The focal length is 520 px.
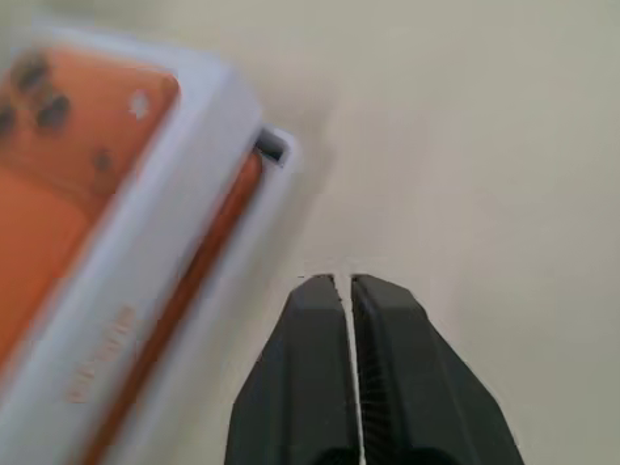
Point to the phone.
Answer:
(199, 270)

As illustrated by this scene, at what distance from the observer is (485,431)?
0.201 ft

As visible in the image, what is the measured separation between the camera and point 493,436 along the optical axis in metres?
0.061

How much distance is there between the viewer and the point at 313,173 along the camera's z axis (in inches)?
7.18

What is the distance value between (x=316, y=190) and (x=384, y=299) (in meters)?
0.103

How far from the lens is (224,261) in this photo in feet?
0.539

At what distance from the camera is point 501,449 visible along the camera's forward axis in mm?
60

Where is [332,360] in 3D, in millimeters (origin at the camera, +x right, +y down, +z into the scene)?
(3, 17, 68)

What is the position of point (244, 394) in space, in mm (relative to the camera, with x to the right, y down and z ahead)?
(-8, 21, 66)

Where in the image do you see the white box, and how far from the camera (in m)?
(282,151), 0.180 m

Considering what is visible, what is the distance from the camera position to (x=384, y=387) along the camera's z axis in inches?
2.57

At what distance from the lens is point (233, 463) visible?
58mm

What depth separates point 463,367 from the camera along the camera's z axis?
69 mm
